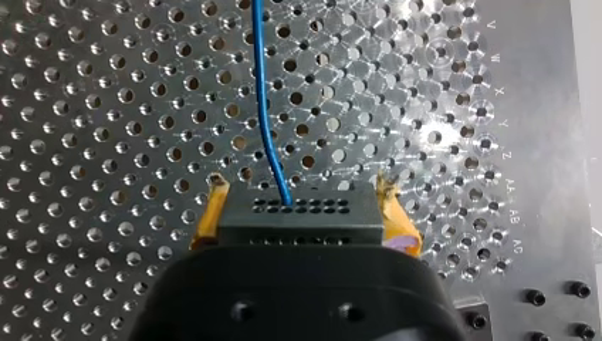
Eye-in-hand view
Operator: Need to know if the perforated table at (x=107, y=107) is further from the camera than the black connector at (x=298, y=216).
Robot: yes
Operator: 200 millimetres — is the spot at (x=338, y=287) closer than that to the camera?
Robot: yes
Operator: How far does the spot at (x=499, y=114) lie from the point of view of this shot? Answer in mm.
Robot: I'd say 281 millimetres.
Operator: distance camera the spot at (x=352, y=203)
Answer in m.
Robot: About 0.118 metres.
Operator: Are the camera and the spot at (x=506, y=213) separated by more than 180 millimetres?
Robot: yes
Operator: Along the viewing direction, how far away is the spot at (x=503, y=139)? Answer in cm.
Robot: Looks like 28.4 centimetres.
